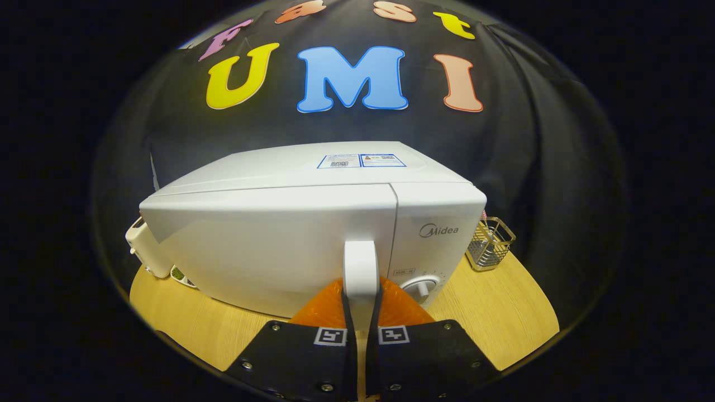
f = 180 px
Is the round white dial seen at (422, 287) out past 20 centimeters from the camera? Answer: No.
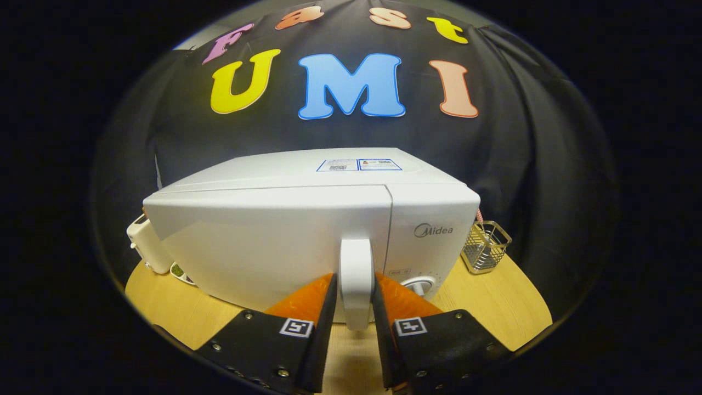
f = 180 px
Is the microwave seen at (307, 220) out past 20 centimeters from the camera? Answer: No.
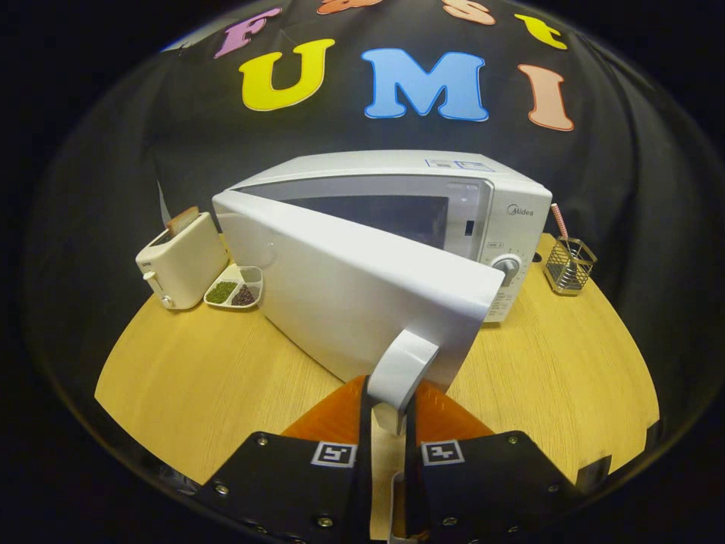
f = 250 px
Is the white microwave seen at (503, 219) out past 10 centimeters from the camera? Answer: Yes.
